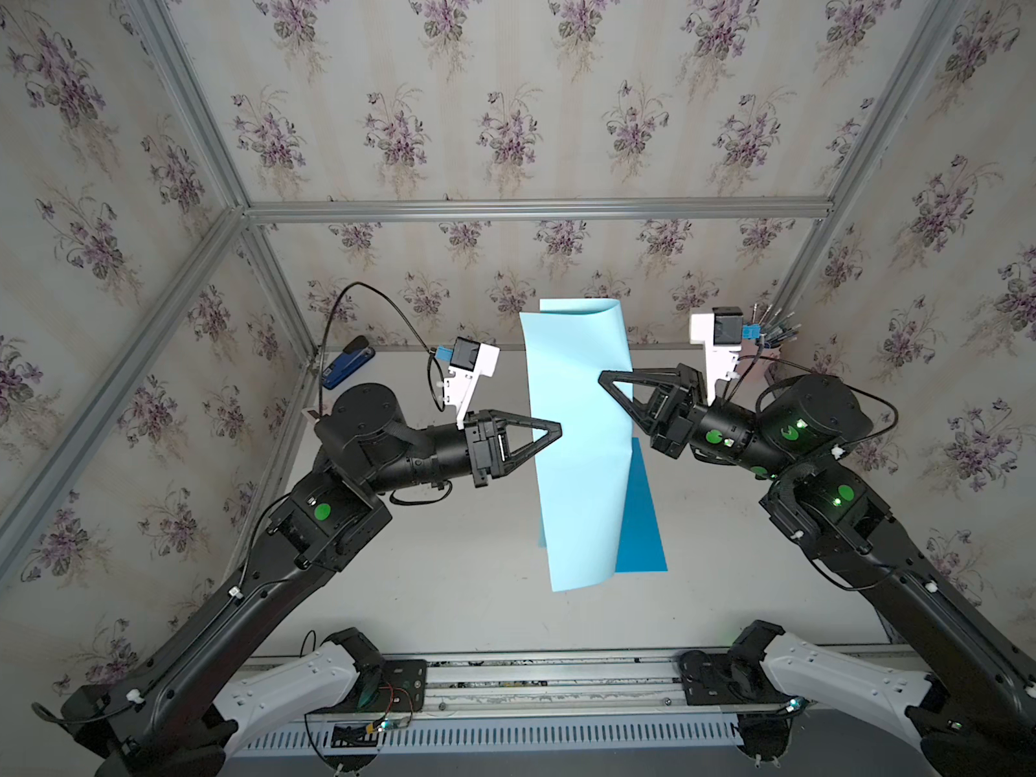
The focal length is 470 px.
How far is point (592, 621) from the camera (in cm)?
81.2
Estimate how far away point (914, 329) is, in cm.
81.6
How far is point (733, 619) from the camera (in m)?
0.817
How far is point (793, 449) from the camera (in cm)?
42.5
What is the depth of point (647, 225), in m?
1.037
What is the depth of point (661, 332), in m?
1.257
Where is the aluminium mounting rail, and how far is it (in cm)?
(647, 686), 76.1 cm
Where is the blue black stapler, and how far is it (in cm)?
(358, 353), 116.9 cm
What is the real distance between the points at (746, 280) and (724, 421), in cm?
79.3
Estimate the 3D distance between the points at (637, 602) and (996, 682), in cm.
50.6
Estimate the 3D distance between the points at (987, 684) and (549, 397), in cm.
43.6
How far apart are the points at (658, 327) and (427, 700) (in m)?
0.962
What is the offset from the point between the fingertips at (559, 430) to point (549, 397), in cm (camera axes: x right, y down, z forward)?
-1.1, -3.6, -0.7
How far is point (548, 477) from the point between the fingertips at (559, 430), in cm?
5.1
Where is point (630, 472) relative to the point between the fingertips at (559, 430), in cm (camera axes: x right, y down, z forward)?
7.9, 4.6, 1.1
